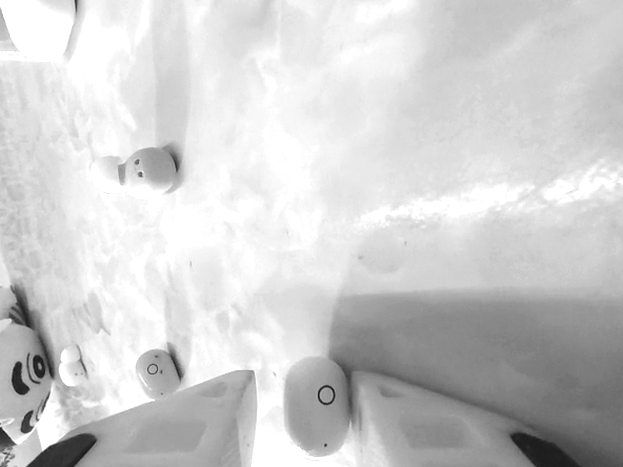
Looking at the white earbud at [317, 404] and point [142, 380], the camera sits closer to the white earbud at [317, 404].
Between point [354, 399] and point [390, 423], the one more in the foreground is point [390, 423].
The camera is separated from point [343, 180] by 9 centimetres.
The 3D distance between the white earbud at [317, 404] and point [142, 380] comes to 10 centimetres.
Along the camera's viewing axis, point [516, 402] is 7 centimetres out.
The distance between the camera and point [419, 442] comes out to 7 centimetres.
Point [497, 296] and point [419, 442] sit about 3 centimetres from each other.
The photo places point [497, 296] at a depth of 7 centimetres.
